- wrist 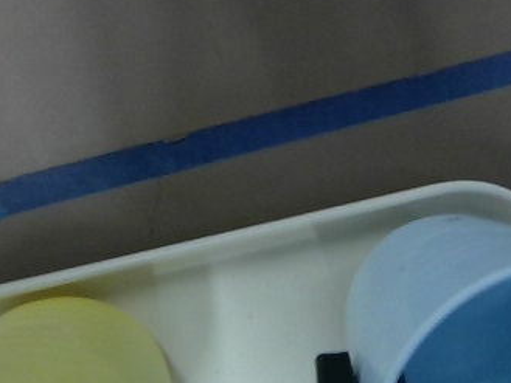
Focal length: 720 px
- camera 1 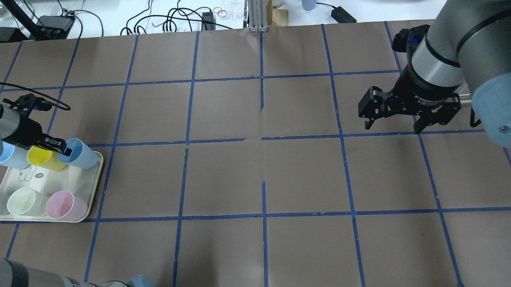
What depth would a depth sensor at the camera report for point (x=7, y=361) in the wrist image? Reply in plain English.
From where the picture was taken, point (x=7, y=361) in the wrist image is about 15.3 cm away.
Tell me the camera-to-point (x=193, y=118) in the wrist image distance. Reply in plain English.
Point (x=193, y=118) in the wrist image has a depth from the camera of 20.6 cm.
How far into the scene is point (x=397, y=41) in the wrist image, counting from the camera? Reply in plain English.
Relative to the camera, point (x=397, y=41) in the wrist image sits at a depth of 20.7 cm.
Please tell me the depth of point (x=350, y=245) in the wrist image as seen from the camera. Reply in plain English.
The z-distance from the camera to point (x=350, y=245) in the wrist image is 21.2 cm.
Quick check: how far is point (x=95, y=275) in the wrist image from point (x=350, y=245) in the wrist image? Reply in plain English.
The distance of point (x=95, y=275) in the wrist image from point (x=350, y=245) in the wrist image is about 7.3 cm.
